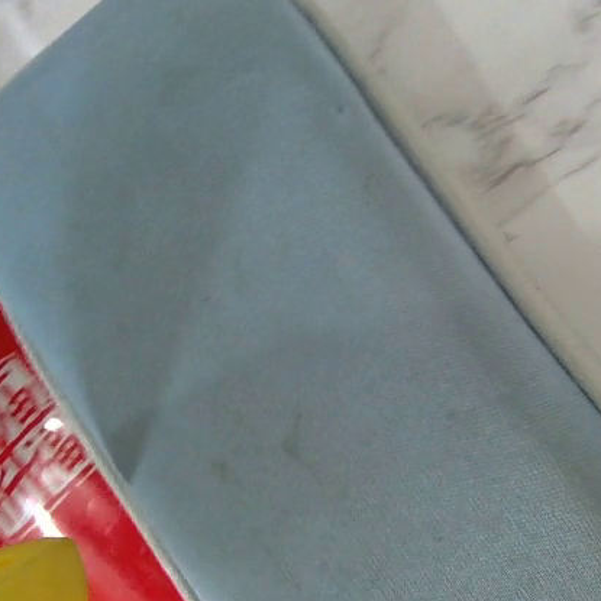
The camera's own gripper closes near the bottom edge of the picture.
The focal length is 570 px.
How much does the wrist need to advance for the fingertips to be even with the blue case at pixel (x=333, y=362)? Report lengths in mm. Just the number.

17

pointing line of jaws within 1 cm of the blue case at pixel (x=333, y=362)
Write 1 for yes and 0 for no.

0

